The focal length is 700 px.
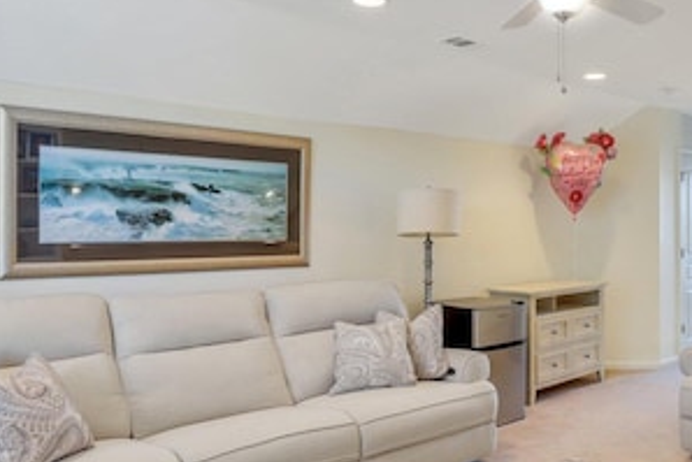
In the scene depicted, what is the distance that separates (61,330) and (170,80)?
4.49ft

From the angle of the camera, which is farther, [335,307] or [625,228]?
[625,228]

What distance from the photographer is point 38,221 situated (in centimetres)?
364

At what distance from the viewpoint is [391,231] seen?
495 centimetres

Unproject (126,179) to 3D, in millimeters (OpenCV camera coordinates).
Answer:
(-1087, -265, 3879)

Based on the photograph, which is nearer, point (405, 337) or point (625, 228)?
point (405, 337)

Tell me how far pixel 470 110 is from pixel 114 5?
8.49 feet

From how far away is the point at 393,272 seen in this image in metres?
4.97

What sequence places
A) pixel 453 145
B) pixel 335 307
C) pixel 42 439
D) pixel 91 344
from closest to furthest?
pixel 42 439, pixel 91 344, pixel 335 307, pixel 453 145

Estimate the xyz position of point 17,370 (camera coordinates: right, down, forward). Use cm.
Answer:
(-126, 55, 308)

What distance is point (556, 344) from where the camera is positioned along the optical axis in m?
5.33

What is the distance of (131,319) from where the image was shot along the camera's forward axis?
362 cm

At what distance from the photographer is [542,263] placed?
605 cm

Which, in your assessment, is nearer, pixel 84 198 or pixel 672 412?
pixel 84 198

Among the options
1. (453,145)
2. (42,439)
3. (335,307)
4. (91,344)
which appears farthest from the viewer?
(453,145)

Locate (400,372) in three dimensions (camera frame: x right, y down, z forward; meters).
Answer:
(0.32, 0.77, 3.85)

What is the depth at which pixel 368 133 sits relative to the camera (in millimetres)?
4835

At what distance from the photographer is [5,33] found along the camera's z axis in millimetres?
3361

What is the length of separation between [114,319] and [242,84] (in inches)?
56.0

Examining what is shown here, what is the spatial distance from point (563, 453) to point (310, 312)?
1.70 m

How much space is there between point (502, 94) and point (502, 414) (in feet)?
7.49

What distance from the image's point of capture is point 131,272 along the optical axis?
3.90m

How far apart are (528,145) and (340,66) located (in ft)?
7.75
